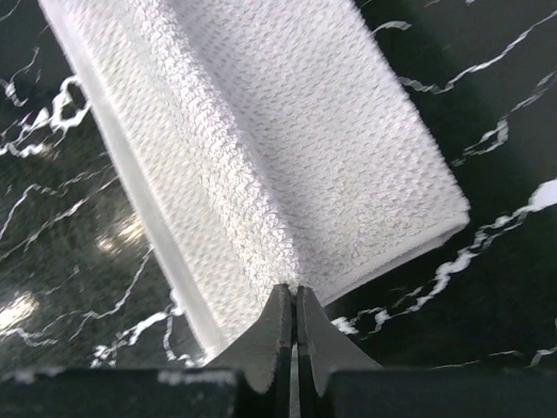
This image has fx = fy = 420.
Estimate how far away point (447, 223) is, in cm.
17.6
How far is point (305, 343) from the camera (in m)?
0.10
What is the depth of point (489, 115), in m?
0.19
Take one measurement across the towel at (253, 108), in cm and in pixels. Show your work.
Physical size ≈ 14.4 cm
Endpoints: (118, 172), (378, 50)
Size in the image = √((378 - 118)² + (172 - 50)²) = 287 px
